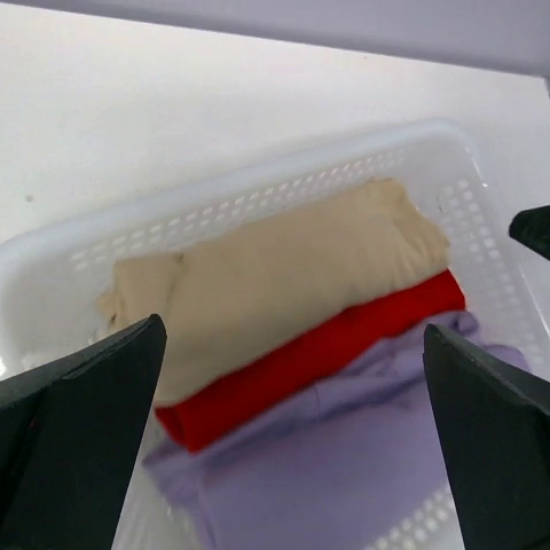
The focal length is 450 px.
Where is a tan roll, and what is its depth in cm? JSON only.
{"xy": [291, 288], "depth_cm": 26.8}
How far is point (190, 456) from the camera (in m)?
0.267
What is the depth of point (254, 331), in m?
0.257
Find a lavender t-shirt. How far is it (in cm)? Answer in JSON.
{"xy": [324, 460], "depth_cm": 26.0}
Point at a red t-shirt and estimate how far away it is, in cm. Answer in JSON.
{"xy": [313, 367], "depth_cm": 29.7}
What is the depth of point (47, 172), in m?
0.307
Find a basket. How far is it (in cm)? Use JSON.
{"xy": [50, 253], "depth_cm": 21.0}
